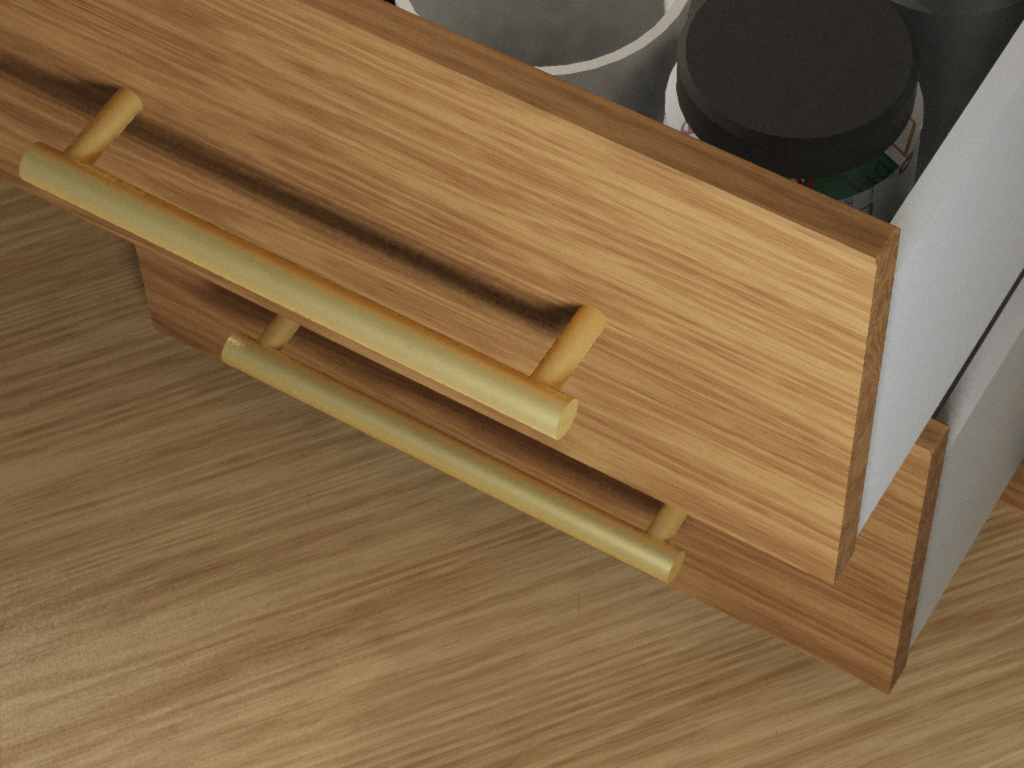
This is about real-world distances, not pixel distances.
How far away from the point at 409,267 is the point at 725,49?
10.3cm

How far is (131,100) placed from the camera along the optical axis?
742 millimetres

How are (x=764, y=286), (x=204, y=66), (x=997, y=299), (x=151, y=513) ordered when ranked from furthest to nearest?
(x=151, y=513) > (x=997, y=299) > (x=204, y=66) > (x=764, y=286)

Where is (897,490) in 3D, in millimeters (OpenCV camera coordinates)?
(110, 30, 807)

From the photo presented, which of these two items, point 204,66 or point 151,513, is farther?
point 151,513

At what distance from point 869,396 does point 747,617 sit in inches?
9.69

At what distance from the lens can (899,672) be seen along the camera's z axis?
89.9cm

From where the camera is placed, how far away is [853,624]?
87.8 centimetres

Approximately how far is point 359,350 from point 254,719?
0.186 m

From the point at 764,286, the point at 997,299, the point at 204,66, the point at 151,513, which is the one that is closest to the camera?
the point at 764,286

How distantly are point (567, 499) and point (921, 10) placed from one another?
0.650 feet

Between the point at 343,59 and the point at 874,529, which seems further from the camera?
the point at 874,529

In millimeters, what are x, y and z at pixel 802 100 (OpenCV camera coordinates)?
(70, -69, 683)

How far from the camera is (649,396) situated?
0.717 m

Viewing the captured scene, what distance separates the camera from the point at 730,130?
681 millimetres

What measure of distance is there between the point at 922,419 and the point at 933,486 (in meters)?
0.053

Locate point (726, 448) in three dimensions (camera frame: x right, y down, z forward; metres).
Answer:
(0.054, 0.016, 0.716)

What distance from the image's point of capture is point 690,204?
25.37 inches

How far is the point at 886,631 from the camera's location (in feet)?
2.854

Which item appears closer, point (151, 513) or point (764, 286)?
point (764, 286)

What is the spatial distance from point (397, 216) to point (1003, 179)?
0.154 m

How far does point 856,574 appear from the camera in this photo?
854 mm

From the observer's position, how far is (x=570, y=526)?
0.853 m
